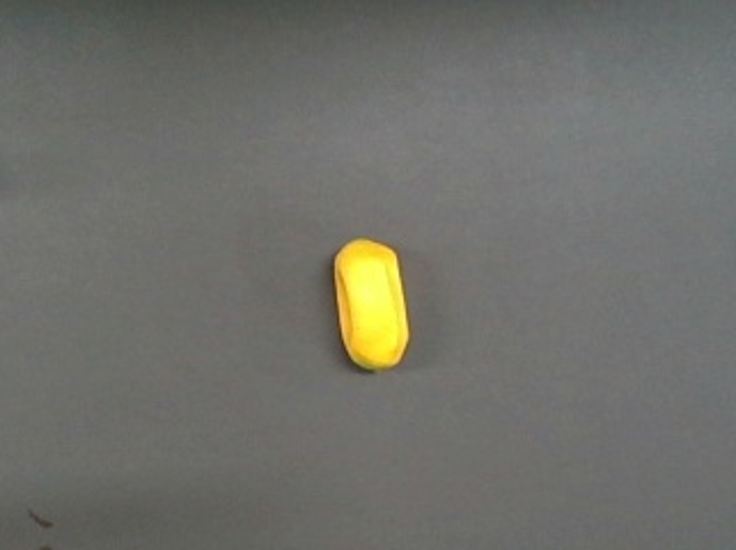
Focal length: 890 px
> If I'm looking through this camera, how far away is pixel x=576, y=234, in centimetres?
~59.6 centimetres.
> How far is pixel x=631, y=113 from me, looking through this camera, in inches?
~23.4 inches.
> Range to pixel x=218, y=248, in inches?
~22.9 inches.
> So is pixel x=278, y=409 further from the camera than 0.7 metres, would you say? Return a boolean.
False
